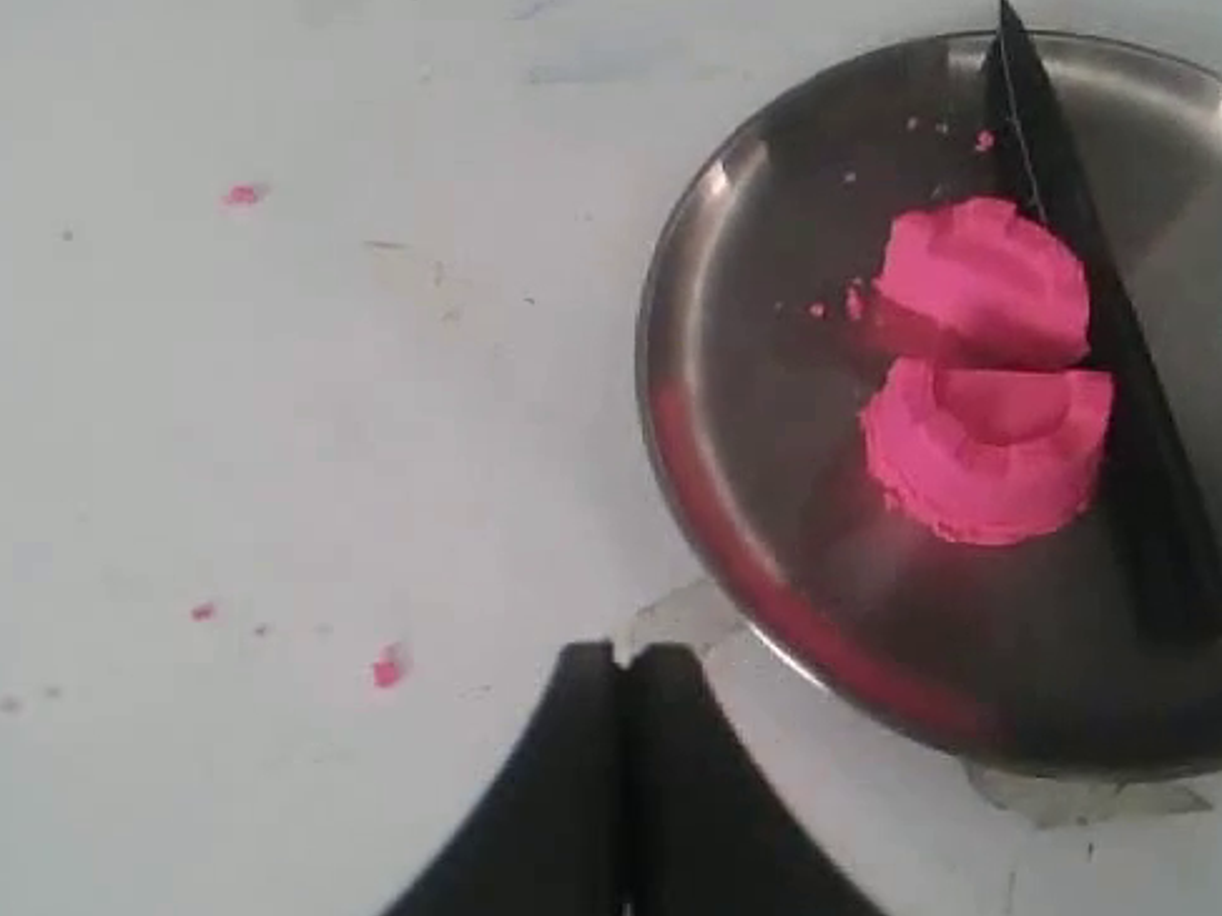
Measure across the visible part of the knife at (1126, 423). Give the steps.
Actual size ≈ 22.2 cm
Edges: (996, 34), (1199, 642)
Size in the image = √((1199 − 996)² + (642 − 34)²) = 641 px
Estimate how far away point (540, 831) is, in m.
0.082
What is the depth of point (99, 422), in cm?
42.5
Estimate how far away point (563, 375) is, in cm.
42.0
